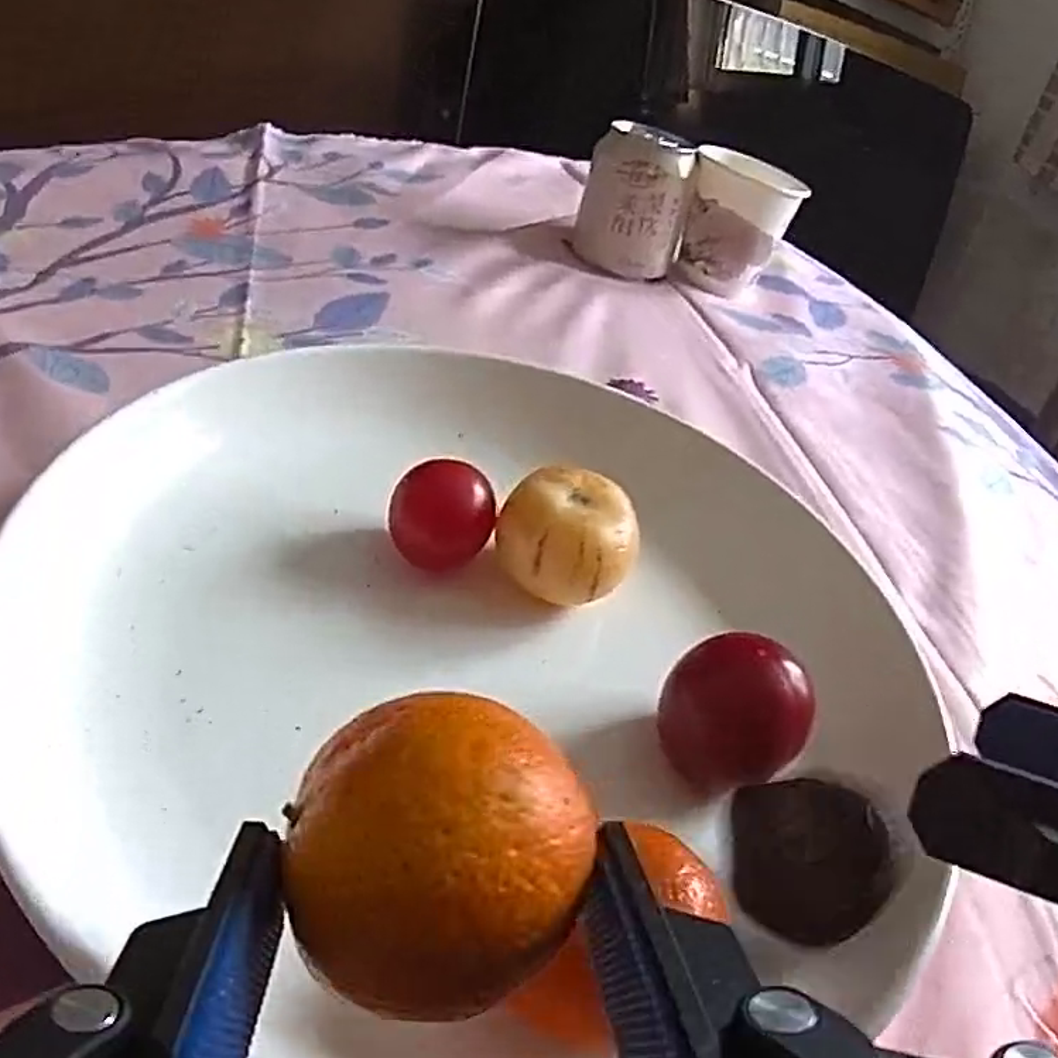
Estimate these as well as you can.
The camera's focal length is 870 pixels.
Which one is closer up, the white plate or the orange at 440,822?
Options: the orange | the white plate
the orange

What's the minimum gripper opening that fits around the orange at 440,822?
Options: 6.9 cm | 3.9 cm | 2.2 cm
3.9 cm

